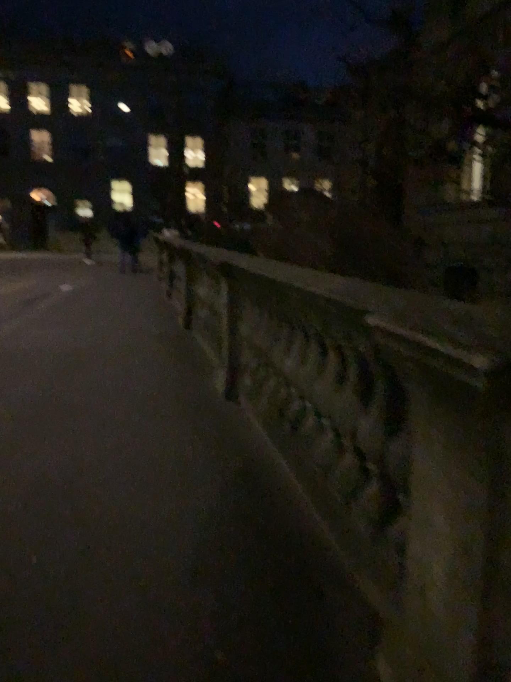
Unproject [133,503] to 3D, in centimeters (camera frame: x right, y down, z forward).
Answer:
(-59, 82, 277)

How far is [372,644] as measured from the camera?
181 cm

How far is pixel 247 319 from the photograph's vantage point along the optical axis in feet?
13.6

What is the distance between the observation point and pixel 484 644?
1250mm

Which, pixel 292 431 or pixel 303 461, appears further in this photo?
pixel 292 431

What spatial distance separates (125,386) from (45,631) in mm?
2993

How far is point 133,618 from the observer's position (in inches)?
76.9

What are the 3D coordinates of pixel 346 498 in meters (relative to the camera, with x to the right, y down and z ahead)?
(0.38, 0.69, 2.38)

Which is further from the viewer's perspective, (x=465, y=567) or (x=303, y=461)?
(x=303, y=461)

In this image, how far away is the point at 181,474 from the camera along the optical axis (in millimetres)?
3096

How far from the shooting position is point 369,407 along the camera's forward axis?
225cm

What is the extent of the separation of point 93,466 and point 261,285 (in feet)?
4.81

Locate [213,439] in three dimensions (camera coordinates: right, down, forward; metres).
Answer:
(-0.26, 0.67, 3.60)

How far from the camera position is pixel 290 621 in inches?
75.8

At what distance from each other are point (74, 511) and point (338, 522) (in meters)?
1.24

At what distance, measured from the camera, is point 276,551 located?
235cm

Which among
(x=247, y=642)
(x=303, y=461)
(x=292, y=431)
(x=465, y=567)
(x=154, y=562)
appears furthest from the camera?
(x=292, y=431)

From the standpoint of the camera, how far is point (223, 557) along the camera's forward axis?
2314 mm

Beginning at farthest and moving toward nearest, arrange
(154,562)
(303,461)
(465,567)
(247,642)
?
(303,461) → (154,562) → (247,642) → (465,567)

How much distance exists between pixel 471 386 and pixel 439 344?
0.12 m

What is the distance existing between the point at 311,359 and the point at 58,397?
8.14ft

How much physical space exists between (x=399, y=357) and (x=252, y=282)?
85.6 inches

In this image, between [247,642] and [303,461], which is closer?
[247,642]
